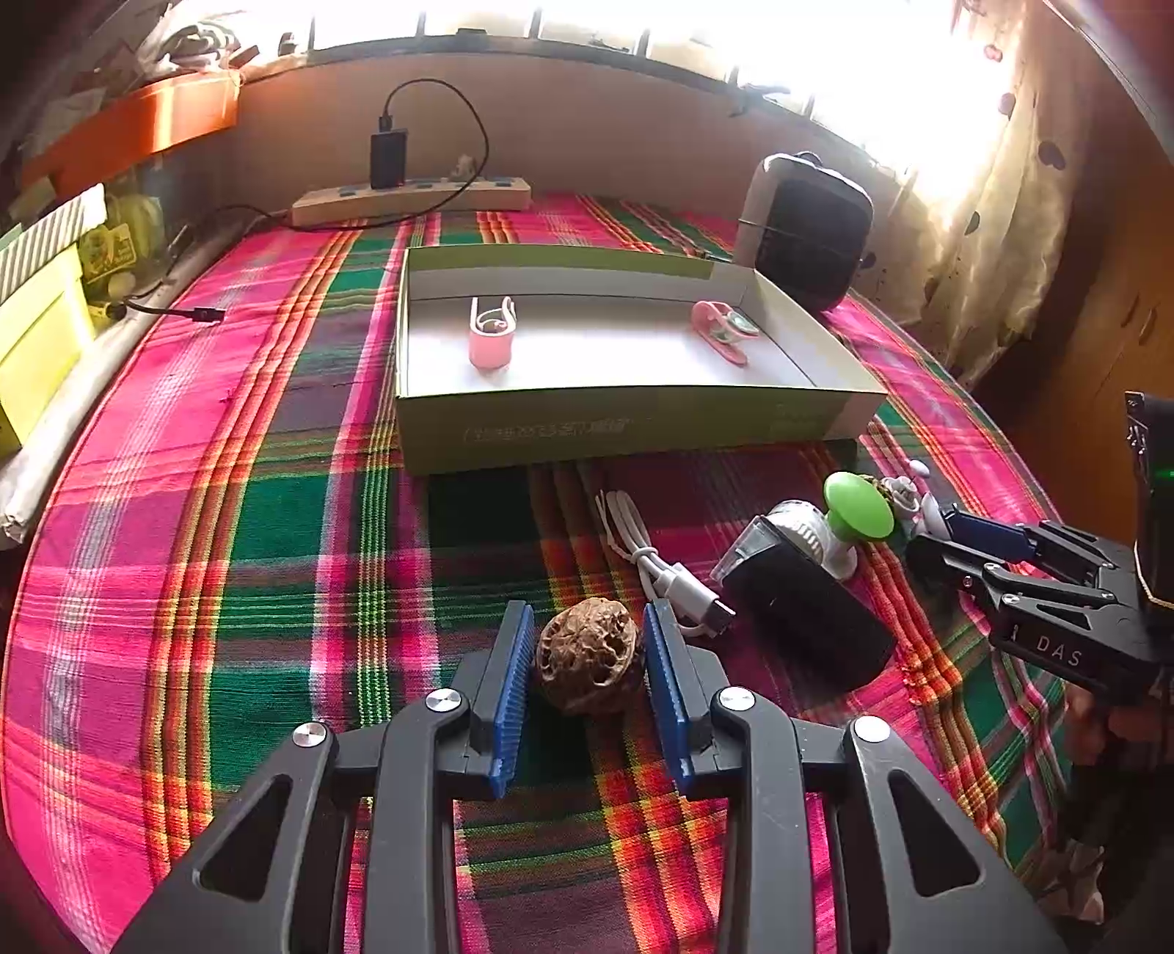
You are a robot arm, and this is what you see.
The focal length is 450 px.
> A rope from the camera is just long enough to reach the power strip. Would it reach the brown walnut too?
yes
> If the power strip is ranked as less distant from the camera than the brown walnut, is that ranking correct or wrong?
wrong
